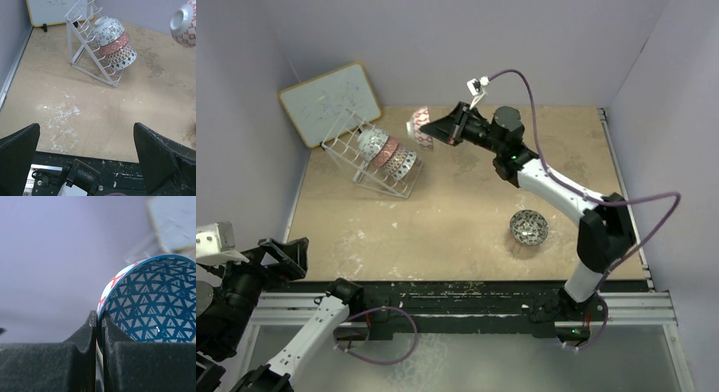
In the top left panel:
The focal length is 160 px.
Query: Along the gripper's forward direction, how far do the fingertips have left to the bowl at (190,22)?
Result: 29 centimeters
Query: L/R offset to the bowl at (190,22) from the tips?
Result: right: 23 centimeters
